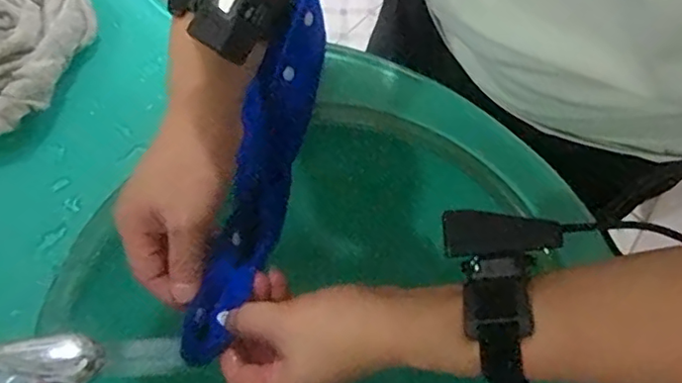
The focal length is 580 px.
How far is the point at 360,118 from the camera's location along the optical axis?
51.4cm

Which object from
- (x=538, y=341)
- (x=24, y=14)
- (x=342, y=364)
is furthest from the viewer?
(x=24, y=14)

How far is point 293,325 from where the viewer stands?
13.87 inches

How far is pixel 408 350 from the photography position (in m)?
0.33

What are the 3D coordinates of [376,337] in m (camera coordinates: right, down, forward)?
(0.021, 0.084, 0.334)

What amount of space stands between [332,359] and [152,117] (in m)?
0.28

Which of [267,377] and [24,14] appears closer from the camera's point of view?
[267,377]

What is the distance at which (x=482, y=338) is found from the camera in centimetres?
31.4

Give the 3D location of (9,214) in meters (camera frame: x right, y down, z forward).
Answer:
(-0.262, 0.018, 0.469)

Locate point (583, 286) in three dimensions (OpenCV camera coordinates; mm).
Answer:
(131, 51, 308)

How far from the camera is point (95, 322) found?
462 mm

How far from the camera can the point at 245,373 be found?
382 millimetres

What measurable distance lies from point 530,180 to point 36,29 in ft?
1.42

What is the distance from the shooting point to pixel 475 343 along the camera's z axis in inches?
12.40

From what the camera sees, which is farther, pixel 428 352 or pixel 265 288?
pixel 265 288

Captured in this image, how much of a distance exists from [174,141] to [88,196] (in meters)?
0.16

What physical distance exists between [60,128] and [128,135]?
0.185 ft

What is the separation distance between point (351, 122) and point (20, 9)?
0.947ft

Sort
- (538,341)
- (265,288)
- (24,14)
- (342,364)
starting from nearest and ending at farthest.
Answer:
1. (538,341)
2. (342,364)
3. (265,288)
4. (24,14)

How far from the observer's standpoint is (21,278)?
17.79 inches

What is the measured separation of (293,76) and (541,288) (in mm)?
271

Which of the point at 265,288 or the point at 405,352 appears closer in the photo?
the point at 405,352

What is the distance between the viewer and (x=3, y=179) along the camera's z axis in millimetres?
482
